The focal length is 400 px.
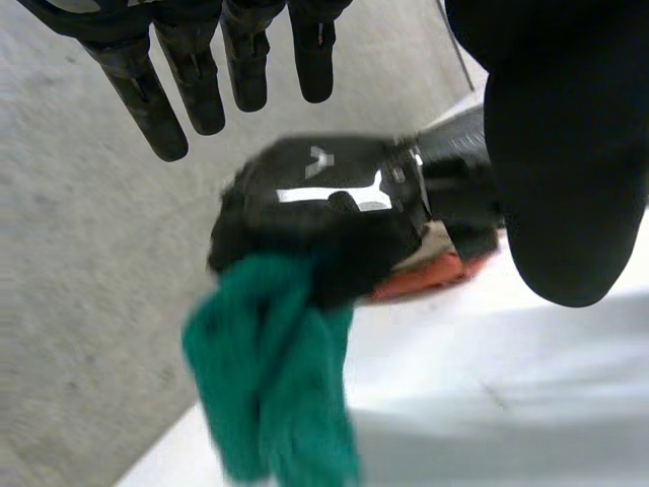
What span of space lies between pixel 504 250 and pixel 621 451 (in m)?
0.39

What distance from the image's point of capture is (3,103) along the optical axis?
0.57 m

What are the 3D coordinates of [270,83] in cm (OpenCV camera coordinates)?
(-14.3, -42.3, 102.8)

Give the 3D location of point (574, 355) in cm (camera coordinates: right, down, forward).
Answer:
(23.5, 10.3, 37.3)

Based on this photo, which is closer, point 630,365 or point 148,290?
point 630,365

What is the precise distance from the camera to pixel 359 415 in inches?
17.28

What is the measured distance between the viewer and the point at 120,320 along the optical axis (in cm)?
62.1

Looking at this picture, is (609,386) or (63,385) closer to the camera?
(609,386)

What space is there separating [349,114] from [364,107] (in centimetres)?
12.0

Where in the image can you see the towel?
(273, 375)

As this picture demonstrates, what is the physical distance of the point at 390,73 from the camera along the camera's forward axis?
162.7 cm

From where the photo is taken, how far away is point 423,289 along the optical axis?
643mm

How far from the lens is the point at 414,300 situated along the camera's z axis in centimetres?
62.8

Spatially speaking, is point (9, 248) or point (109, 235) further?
point (109, 235)

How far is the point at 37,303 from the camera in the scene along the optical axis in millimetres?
544

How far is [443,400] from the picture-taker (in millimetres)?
400

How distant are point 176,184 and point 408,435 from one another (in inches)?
23.64

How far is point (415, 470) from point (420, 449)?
2.1 cm
